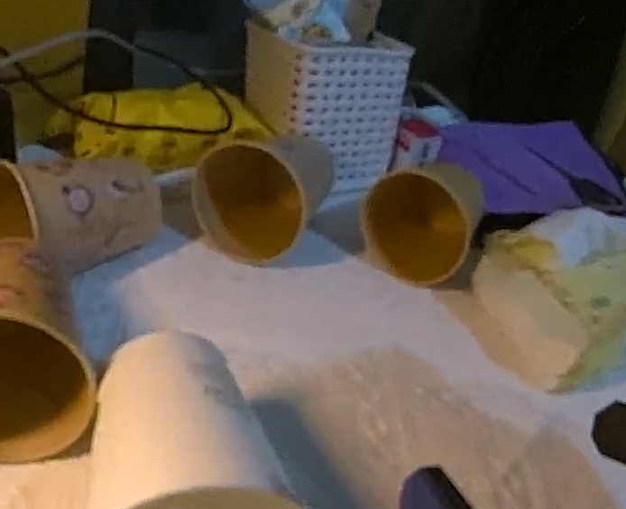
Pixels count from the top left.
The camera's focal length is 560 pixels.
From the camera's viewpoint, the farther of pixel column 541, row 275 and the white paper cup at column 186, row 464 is pixel column 541, row 275.
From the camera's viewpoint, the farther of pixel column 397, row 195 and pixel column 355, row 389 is pixel column 397, row 195.
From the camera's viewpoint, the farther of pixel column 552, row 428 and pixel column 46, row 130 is pixel column 46, row 130.
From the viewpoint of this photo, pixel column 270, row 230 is 33.6cm away.
